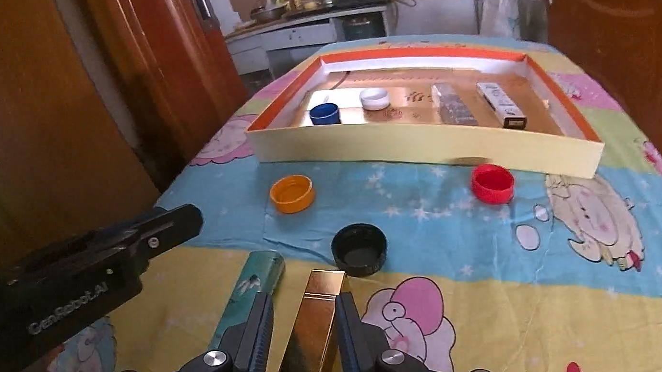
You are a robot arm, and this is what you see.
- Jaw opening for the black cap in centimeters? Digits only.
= 3
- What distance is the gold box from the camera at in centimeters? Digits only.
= 12
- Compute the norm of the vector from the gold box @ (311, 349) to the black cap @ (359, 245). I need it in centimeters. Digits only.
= 7
